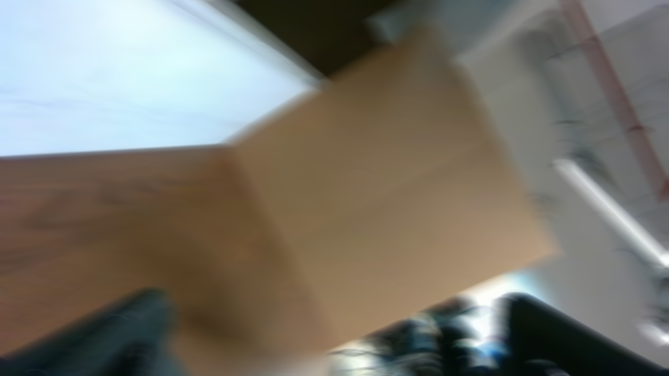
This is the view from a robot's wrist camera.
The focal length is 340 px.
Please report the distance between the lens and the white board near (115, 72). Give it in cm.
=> 43.8 centimetres
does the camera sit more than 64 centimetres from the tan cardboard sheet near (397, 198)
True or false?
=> True
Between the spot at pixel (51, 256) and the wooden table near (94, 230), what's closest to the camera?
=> The spot at pixel (51, 256)
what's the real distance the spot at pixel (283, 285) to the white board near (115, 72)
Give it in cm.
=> 75.9 centimetres
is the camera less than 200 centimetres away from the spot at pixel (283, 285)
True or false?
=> True
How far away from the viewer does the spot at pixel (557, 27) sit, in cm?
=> 278.3 centimetres
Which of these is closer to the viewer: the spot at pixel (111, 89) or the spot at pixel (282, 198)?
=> The spot at pixel (111, 89)
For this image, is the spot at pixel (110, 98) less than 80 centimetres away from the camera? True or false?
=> True
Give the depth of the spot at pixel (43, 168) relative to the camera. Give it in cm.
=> 52.7 centimetres
